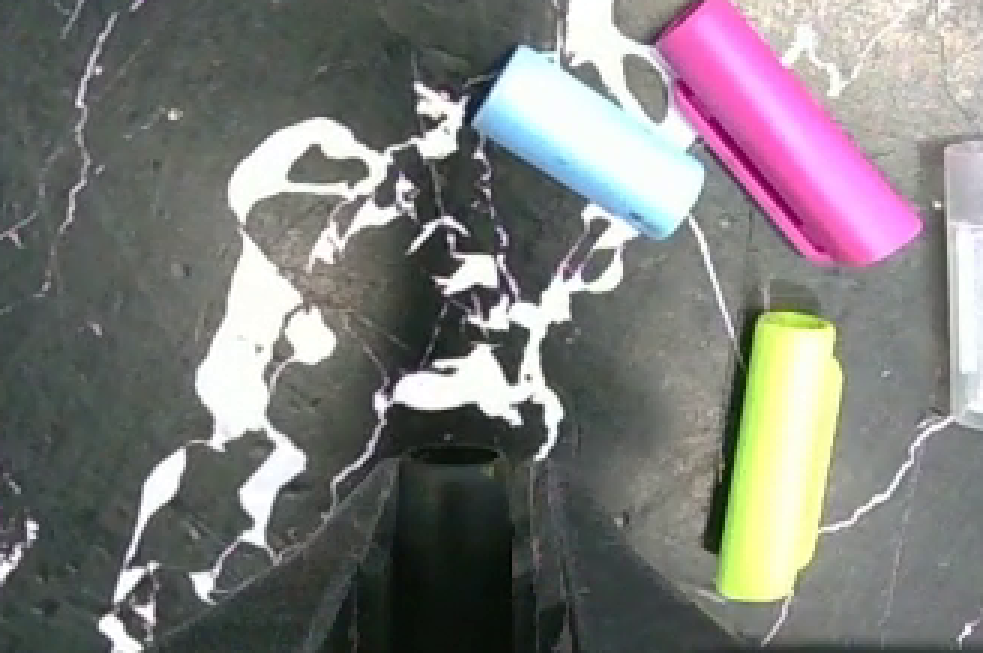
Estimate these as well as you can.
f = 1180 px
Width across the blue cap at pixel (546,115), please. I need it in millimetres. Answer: About 12 mm across.
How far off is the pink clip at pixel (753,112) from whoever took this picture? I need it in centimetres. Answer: Close to 15 cm.
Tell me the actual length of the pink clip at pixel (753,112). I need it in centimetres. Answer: Probably 4 cm.
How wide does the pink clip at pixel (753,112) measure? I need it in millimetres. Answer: My estimate is 14 mm.
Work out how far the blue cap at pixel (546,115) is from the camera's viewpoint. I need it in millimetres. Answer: I'd estimate 153 mm.
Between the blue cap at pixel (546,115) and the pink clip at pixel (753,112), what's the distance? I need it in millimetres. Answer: roughly 26 mm
